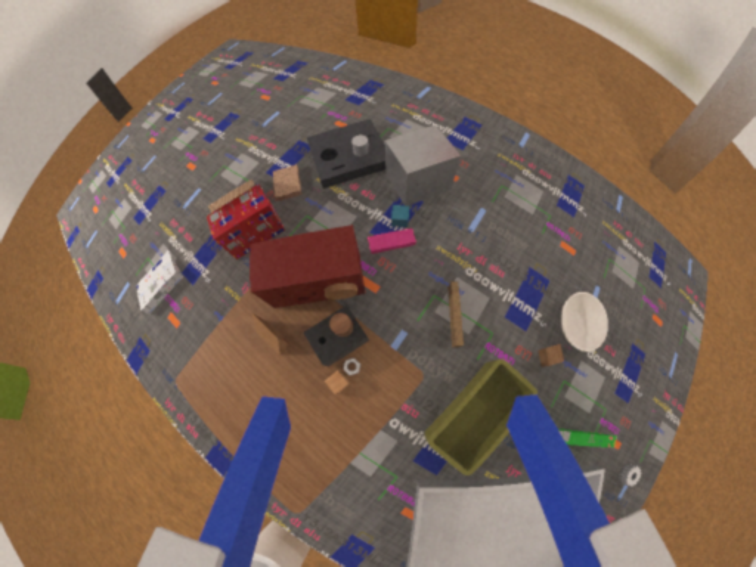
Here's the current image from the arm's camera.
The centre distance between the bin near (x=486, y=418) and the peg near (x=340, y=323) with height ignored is 21 centimetres.
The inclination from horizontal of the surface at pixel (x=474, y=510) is 0°.
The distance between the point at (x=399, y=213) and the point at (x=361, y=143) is 13 centimetres.
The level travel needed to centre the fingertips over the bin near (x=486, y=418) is 11 centimetres.
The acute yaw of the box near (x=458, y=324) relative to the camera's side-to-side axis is 89°.
